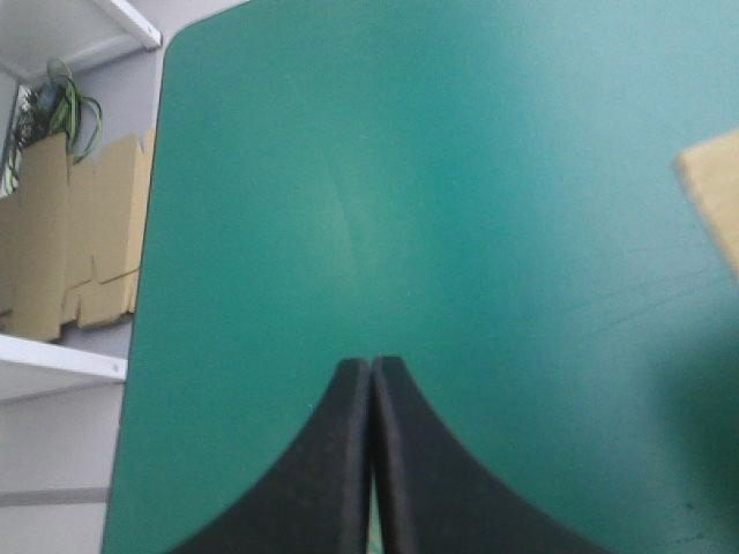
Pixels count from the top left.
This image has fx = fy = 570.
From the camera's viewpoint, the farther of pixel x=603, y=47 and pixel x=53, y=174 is pixel x=53, y=174.
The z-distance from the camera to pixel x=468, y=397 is 0.333 m.
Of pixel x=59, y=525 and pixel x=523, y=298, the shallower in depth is pixel x=523, y=298.
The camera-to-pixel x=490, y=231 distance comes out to 0.363 m.
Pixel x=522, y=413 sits 0.319 m from the camera.
